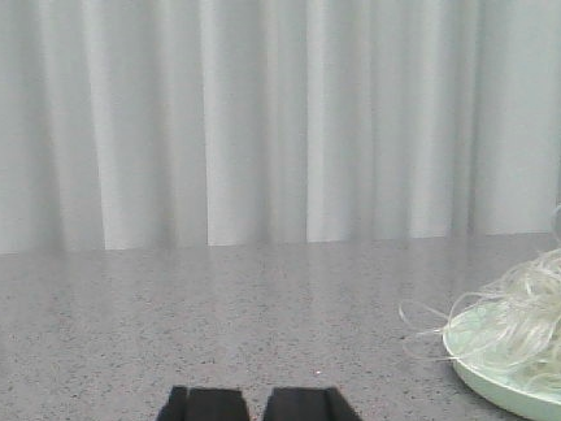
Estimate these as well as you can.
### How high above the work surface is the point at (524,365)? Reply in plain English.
Its height is 2.3 centimetres.

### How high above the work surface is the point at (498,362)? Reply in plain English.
Its height is 2.0 centimetres.

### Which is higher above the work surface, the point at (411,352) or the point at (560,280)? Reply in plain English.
The point at (560,280) is higher.

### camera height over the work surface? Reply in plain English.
The camera is at 17.6 centimetres.

